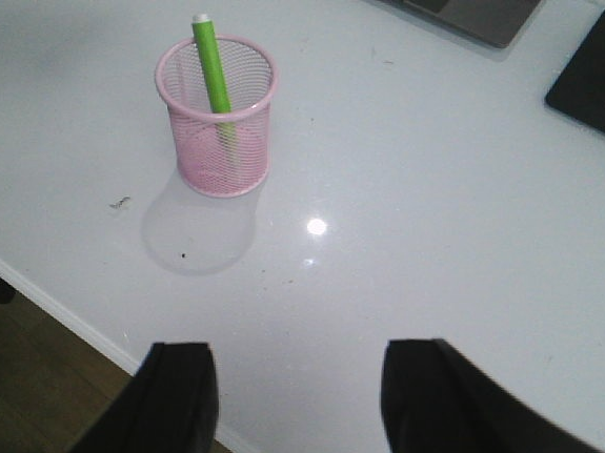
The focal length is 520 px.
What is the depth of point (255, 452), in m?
0.346
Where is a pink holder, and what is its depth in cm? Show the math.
Location: (221, 147)
Endpoints: (169, 116), (268, 116)
Size in the image = 268 − 169 = 99 px
True size ≈ 7.3 cm
Distance from the camera = focal length × true size ÷ size in the image = 520 × 7.3 ÷ 99 = 38.3 cm
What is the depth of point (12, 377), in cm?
116.0
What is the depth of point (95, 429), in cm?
8.7
